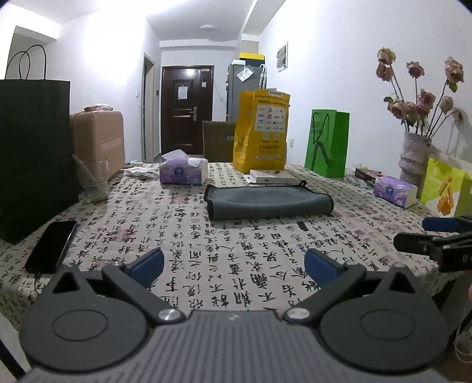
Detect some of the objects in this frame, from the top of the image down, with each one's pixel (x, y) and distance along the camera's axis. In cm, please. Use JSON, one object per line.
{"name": "dried pink rose", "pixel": [385, 56], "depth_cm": 53.8}
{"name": "dried pink rose", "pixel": [386, 73], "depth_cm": 56.5}
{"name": "dried pink rose", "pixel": [411, 106], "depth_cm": 55.2}
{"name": "dried pink rose", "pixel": [398, 108], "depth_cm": 52.1}
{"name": "yellow paper bag", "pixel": [260, 131], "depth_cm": 74.5}
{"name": "beige case", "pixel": [98, 136], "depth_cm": 53.2}
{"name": "green paper bag", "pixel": [326, 155], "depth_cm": 81.7}
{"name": "purple tissue pack", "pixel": [178, 168], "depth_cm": 63.6}
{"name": "clear glass cup", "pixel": [93, 177], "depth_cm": 48.5}
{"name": "white box", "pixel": [263, 177], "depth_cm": 68.7}
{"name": "purple tissue pack", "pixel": [403, 194], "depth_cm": 53.2}
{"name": "gray folded mat", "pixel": [249, 202], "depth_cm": 50.1}

